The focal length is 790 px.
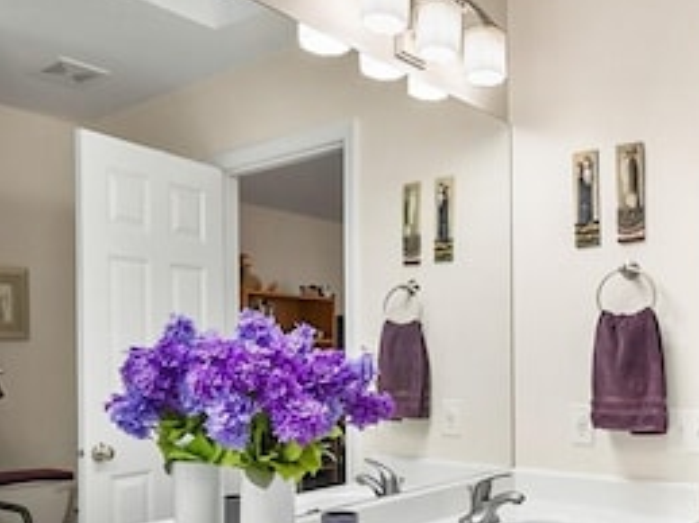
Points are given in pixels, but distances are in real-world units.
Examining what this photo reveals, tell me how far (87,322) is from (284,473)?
46 centimetres

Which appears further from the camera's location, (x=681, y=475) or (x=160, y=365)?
(x=681, y=475)

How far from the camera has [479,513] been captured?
2.03m

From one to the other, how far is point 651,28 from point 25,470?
2.01m

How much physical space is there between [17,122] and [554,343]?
5.44ft

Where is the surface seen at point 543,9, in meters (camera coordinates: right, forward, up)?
(0.60, 2.58, 0.76)

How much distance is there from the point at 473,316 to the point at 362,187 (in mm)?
552

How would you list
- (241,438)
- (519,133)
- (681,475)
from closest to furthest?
(241,438), (681,475), (519,133)

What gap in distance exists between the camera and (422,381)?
7.50 feet

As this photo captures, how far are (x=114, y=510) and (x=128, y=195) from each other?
2.00 feet

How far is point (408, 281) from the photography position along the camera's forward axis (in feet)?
7.54

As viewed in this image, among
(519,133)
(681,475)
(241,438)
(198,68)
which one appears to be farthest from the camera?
(519,133)

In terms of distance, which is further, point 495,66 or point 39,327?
point 495,66

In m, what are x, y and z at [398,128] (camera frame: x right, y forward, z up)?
(0.14, 2.28, 0.36)

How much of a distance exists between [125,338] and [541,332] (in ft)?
4.64

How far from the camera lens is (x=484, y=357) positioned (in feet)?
7.97

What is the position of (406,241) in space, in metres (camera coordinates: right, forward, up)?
(0.16, 2.31, 0.05)

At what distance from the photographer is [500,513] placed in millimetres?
2173

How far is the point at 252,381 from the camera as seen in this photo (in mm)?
1338

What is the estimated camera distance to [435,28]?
2.19 metres

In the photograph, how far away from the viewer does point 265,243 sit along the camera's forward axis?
6.08ft

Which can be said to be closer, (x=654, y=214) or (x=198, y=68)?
(x=198, y=68)

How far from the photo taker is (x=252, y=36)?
5.93 ft
